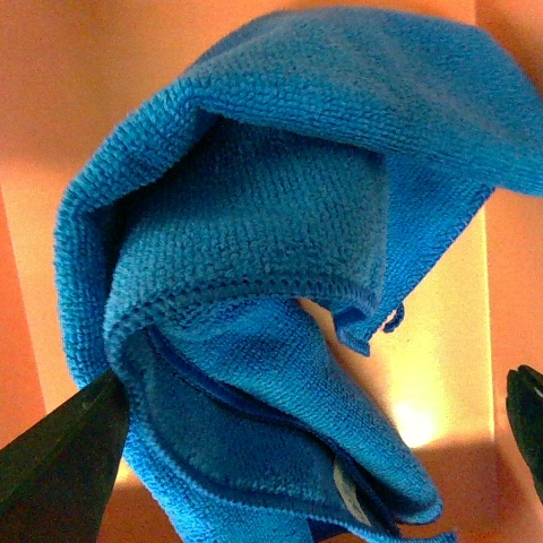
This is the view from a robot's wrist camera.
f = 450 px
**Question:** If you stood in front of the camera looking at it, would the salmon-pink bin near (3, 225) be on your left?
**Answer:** no

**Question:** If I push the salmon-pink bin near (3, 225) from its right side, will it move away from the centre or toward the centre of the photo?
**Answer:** away from the centre

